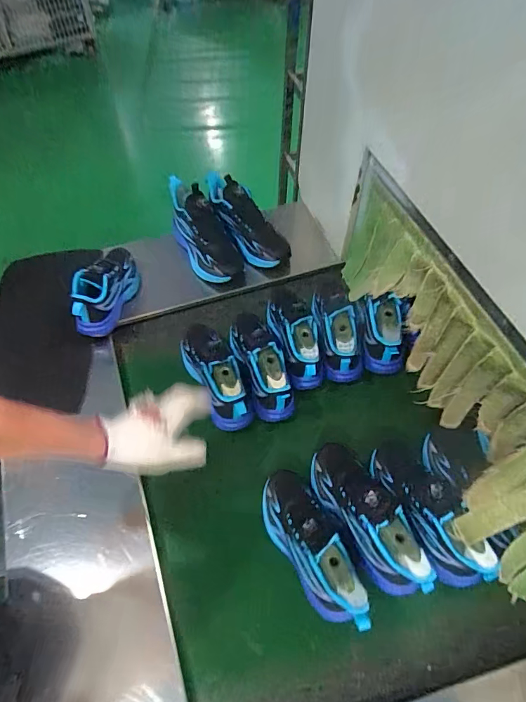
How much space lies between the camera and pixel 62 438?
48.9cm

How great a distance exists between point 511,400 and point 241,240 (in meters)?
0.62

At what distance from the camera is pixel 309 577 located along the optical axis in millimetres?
593

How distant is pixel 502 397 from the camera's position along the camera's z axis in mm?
623

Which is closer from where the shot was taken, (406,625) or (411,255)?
(406,625)

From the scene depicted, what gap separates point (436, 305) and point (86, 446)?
575mm

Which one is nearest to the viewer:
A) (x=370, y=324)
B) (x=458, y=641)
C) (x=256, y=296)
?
(x=458, y=641)

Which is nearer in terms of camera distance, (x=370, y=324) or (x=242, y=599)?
(x=242, y=599)

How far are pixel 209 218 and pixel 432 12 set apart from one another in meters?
0.55

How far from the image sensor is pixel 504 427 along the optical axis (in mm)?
622

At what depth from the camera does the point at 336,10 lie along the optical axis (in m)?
0.96

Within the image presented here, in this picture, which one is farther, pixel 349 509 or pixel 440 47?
pixel 440 47

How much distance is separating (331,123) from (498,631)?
129.5cm

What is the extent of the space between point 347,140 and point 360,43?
0.35m

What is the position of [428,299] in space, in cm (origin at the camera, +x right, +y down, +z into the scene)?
(26.6, -7.9, 72.4)

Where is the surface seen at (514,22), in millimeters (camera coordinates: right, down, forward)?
(467, -609, 910)

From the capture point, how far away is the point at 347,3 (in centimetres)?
92.6

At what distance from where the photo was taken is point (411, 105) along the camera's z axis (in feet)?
3.92

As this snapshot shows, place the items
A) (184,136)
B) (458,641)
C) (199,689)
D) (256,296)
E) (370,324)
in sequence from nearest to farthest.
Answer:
(199,689)
(458,641)
(370,324)
(256,296)
(184,136)

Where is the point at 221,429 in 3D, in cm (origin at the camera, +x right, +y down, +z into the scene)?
(-8.0, 15.0, 77.2)

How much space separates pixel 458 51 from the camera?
1.01 metres

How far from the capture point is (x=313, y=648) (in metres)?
0.58

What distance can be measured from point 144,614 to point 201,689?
24.9 cm
